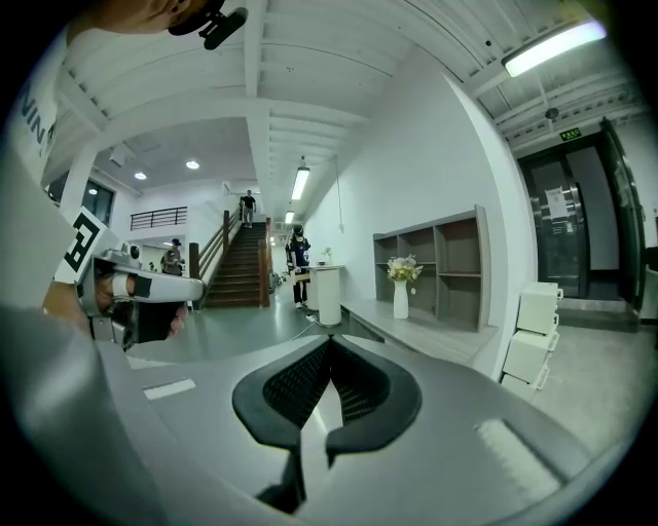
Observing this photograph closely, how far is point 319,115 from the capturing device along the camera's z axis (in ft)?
5.004

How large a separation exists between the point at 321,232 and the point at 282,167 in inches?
59.08

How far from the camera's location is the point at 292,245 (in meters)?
2.576

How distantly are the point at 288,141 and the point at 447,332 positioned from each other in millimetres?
2778

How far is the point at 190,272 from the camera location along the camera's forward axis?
235.3 centimetres

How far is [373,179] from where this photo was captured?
1.464 m

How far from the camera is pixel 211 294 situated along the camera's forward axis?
9.303ft

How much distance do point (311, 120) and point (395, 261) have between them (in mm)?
2048

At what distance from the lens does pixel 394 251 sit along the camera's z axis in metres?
1.256

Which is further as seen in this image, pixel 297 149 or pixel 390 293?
pixel 297 149

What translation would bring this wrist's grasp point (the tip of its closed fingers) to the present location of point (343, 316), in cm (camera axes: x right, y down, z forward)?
(20.4, 75.9, 201.5)

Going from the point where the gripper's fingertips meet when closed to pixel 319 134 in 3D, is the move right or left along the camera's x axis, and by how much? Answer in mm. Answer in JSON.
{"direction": "left", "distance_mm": 148}

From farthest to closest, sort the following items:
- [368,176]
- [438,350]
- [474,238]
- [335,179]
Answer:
[335,179] → [368,176] → [474,238] → [438,350]

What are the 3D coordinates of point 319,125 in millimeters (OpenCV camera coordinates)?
(-146, -1810, 1705)

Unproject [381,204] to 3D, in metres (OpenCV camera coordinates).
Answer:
(0.493, -0.523, 1.388)

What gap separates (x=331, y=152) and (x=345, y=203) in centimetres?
102.8

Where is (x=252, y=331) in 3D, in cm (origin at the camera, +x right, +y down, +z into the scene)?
(-95.2, 87.8, 169.0)

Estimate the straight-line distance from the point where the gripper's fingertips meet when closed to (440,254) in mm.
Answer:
919

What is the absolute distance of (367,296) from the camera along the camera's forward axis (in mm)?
1719

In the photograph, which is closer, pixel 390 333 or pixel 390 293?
pixel 390 333

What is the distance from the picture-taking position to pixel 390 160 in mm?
1194

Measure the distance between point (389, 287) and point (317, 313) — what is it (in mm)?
1347

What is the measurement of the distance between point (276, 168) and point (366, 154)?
1876 millimetres

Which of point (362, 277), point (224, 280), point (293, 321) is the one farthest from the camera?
point (224, 280)

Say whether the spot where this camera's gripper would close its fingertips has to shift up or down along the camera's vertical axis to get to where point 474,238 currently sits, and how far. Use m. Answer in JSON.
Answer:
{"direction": "up", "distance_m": 0.163}

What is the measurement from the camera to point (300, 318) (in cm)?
213.8

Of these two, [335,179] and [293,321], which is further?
[335,179]
